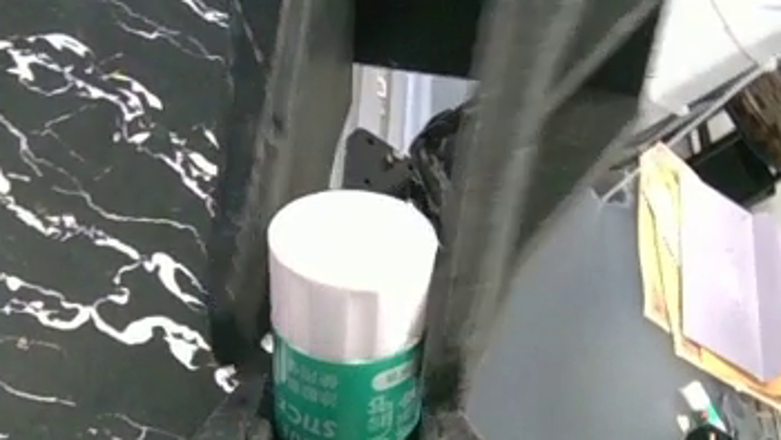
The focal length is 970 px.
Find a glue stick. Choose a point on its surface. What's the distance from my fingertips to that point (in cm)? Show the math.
Where the fingertips would meet: pixel (344, 397), depth ≈ 14.9 cm
Glue stick: pixel (353, 240), depth ≈ 11.0 cm
Ahead = object depth - fingertip depth = 11.0 - 14.9 = -3.9 cm
Right of the fingertips ≈ 0.2 cm
Down from the fingertips ≈ -2.2 cm
Distance = sqrt(ahead^2 + right^2 + down^2) = sqrt((-3.9)^2 + 0.2^2 + (-2.2)^2) = 4.5 cm
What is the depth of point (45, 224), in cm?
50.6
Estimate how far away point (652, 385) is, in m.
0.847
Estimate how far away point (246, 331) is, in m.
0.120
